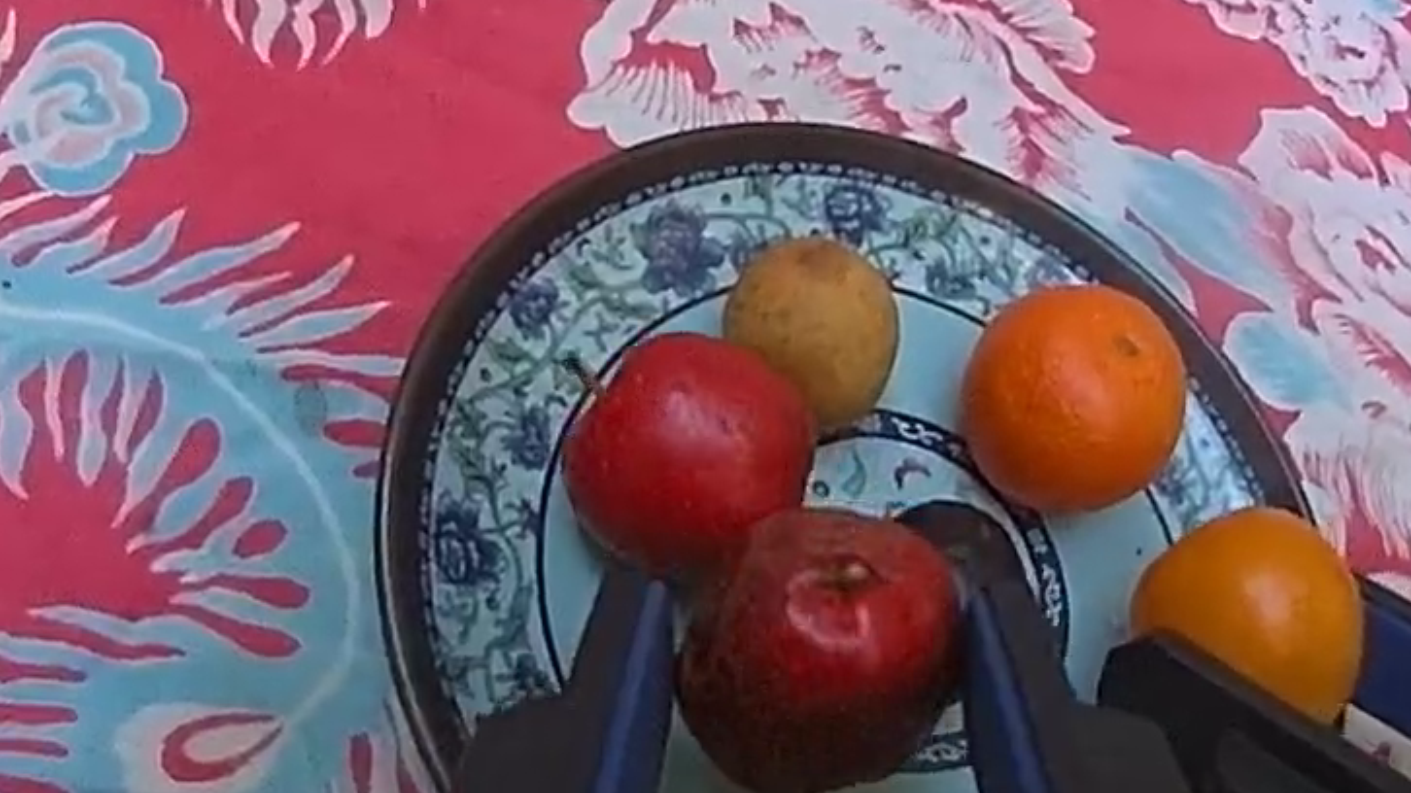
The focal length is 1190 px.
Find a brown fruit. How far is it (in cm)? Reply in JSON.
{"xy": [807, 306], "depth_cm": 16.2}
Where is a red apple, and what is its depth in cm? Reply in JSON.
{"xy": [817, 665], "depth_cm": 11.2}
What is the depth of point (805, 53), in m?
0.23
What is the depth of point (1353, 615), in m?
0.15
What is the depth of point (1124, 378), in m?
0.17
